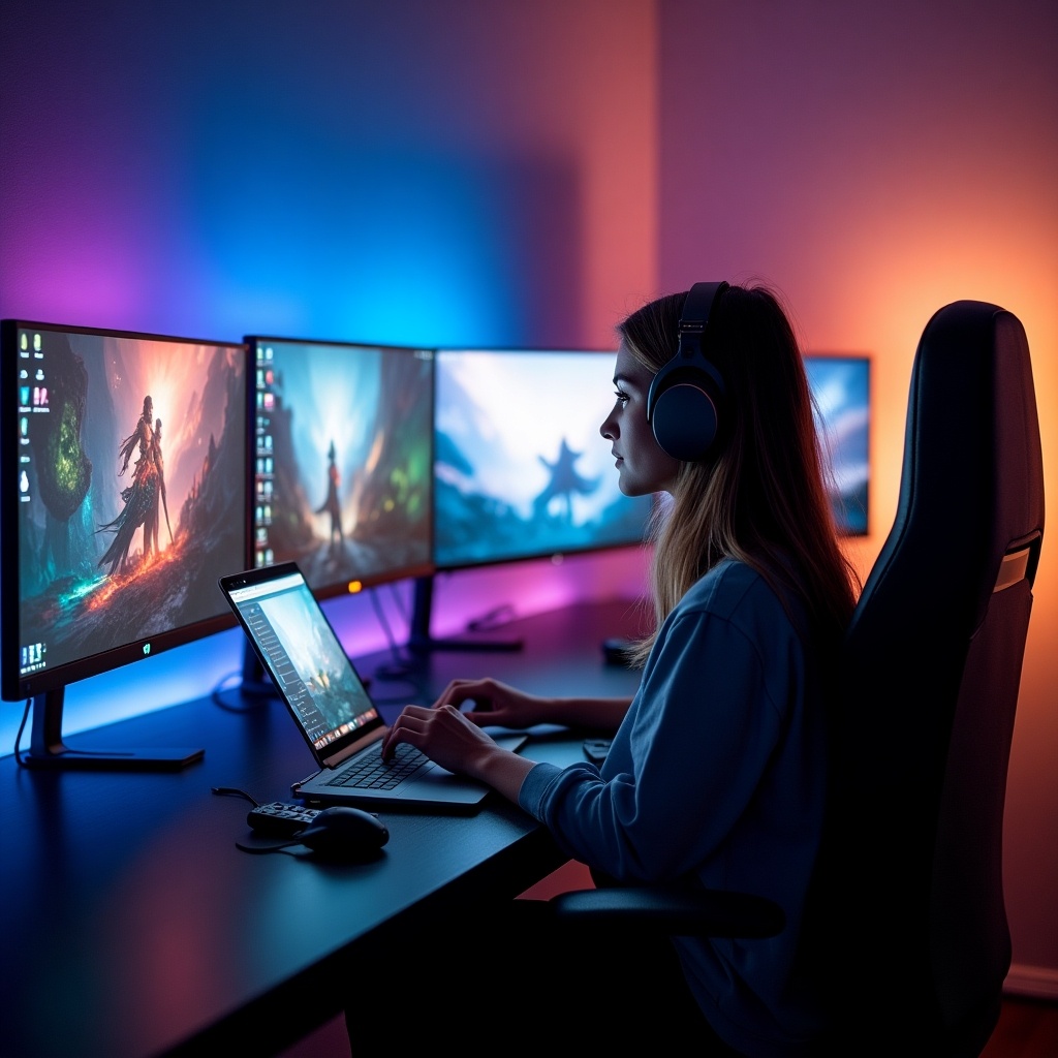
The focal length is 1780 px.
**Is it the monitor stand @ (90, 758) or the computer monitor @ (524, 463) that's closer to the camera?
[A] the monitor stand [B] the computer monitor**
[A] the monitor stand

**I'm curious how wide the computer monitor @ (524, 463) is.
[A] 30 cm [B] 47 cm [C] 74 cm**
[B] 47 cm

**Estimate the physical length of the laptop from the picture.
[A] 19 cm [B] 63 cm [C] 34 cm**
[C] 34 cm

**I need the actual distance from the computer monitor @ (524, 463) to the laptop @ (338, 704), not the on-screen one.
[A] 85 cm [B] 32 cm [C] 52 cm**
[A] 85 cm

